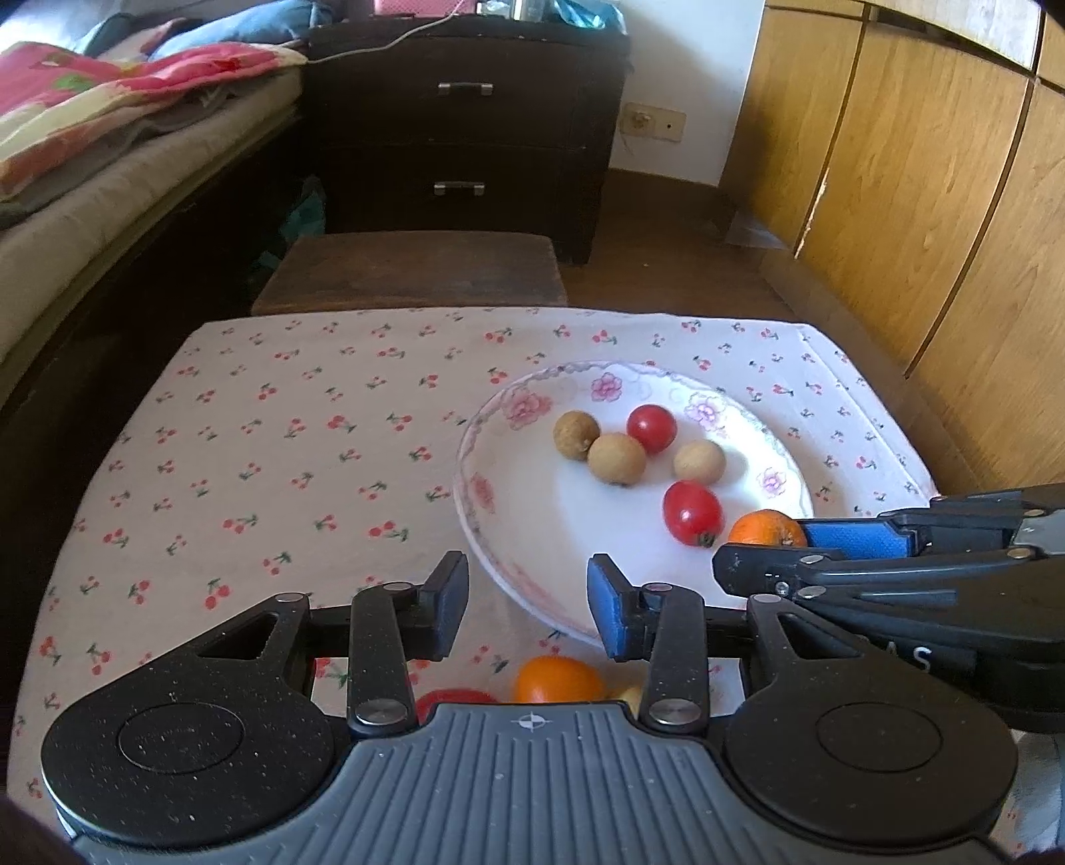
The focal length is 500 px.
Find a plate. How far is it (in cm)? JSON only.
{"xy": [534, 512], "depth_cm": 24.6}
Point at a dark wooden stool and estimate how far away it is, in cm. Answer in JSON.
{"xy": [375, 268], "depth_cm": 41.7}
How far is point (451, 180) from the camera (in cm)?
80.2
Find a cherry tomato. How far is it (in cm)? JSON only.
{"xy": [693, 515], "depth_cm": 22.5}
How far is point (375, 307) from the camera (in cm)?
37.6
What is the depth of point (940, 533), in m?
0.12
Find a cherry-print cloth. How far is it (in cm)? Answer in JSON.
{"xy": [286, 454], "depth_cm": 26.0}
